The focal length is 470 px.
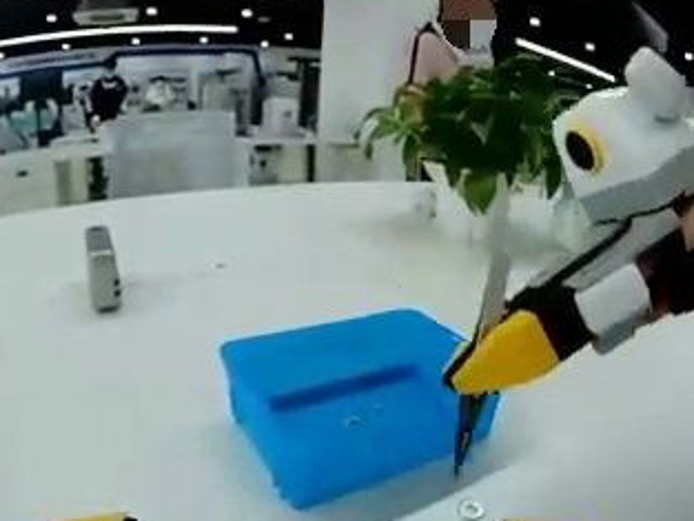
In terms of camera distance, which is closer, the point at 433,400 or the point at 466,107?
the point at 433,400

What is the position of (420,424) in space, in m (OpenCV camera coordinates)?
(0.043, 0.094, 0.256)

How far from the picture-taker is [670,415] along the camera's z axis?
12.90 inches

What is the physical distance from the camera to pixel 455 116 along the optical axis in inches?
28.39

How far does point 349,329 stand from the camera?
13.92 inches

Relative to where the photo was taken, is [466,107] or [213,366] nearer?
[213,366]

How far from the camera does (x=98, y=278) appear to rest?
437mm

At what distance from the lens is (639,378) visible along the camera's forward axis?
39.0cm

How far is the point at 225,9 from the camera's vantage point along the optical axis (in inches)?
172.12

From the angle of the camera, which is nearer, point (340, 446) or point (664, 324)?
point (340, 446)

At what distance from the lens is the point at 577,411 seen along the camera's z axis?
34.0 centimetres

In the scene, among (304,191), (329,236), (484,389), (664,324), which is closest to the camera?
(484,389)

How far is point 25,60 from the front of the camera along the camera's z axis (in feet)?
12.611

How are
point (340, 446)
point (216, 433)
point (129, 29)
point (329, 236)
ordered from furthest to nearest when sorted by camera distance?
point (129, 29) → point (329, 236) → point (216, 433) → point (340, 446)

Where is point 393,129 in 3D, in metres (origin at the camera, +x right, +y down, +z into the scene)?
(0.082, -0.228, 0.792)

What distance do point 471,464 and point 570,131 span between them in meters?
0.213

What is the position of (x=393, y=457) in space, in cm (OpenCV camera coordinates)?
(2.8, 11.5, 25.6)

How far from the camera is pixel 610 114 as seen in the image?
196 mm

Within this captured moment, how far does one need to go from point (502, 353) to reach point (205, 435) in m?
0.205

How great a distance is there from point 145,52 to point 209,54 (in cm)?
69.8

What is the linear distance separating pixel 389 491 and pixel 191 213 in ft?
2.472

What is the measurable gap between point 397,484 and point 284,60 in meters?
5.123

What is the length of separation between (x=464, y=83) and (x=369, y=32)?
251.3 centimetres
